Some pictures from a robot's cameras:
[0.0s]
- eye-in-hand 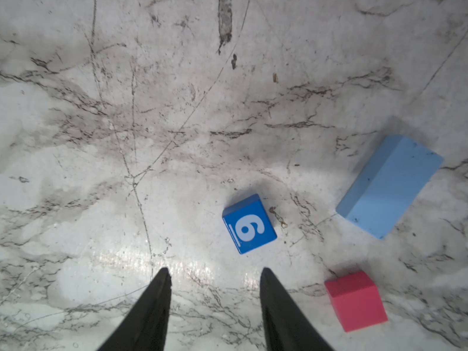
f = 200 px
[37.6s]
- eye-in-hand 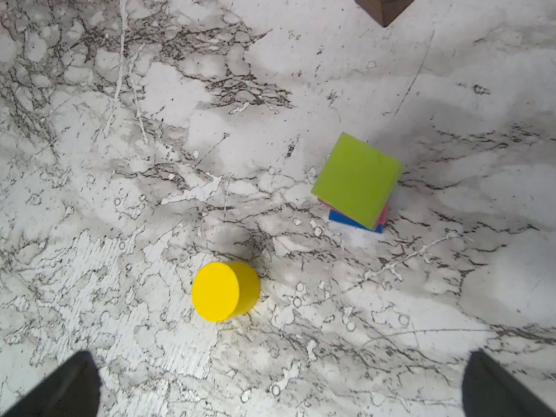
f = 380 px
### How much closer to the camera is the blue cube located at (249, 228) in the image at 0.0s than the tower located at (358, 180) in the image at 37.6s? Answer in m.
0.024 m

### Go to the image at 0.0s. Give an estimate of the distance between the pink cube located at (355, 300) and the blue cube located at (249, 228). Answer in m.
approx. 0.089 m

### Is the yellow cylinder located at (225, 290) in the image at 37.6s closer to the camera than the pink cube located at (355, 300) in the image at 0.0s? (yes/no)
no

